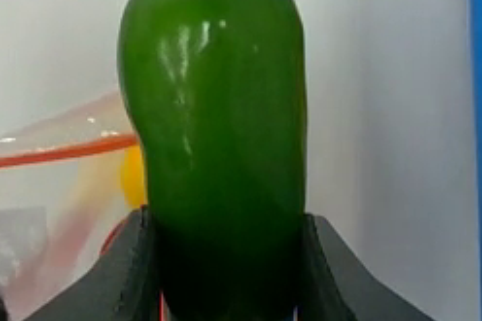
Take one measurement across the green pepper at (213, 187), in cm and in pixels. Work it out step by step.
Physical size ≈ 2.8 cm
Edges: (149, 192), (306, 180)
Size in the image = √((306 − 149)² + (192 − 180)²) = 157 px
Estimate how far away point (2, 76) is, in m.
0.510
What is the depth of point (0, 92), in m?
0.507
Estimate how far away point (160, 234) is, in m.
0.133
